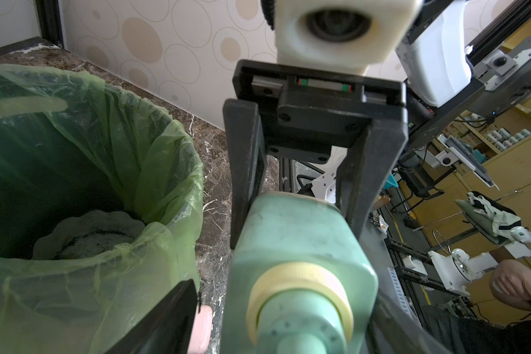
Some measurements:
The sideways and vertical offset from the gripper's axis to the green bag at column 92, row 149 is 23.1 cm to the left and 0.4 cm up.
The green bag lies ahead of the gripper tips, along the gripper axis, by 17.5 cm.
